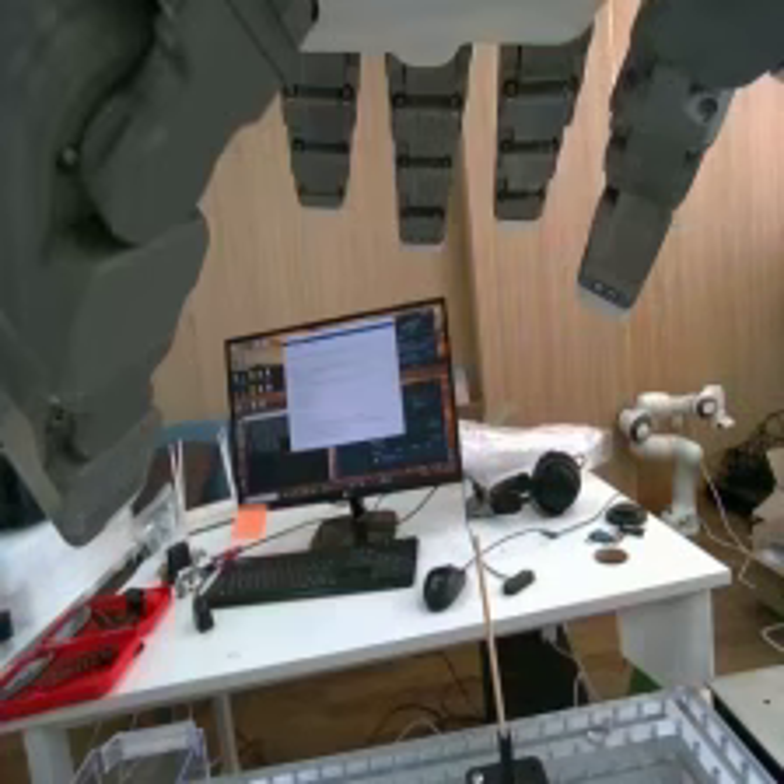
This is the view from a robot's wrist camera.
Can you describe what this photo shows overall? A dark robotic hand hangs into view from above, in front of a white desk holding a computer screen, a keyboard, a mouse, headphones and a red tray of small items. A small white robot arm stands beyond the right side of the desk, with wood-look panels behind it. The edge of a grey plastic crate is visible at the bottom.
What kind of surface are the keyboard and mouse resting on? They are resting on a white desk.
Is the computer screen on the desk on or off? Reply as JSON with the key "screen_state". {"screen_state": "on"}
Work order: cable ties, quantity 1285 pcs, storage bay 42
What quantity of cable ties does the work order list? 1285 pcs
